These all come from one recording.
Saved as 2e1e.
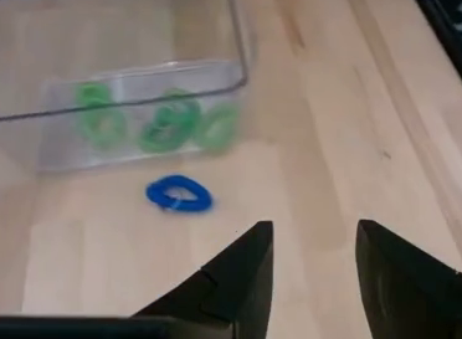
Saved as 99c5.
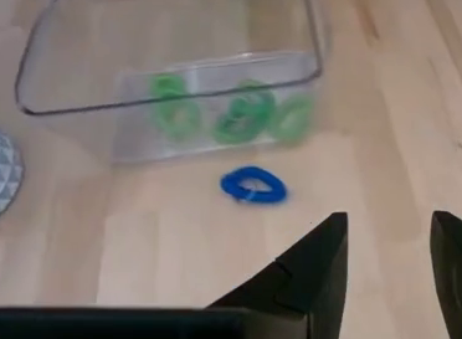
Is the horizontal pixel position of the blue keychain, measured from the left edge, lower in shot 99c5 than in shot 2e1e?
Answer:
no
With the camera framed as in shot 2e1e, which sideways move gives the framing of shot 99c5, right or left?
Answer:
left
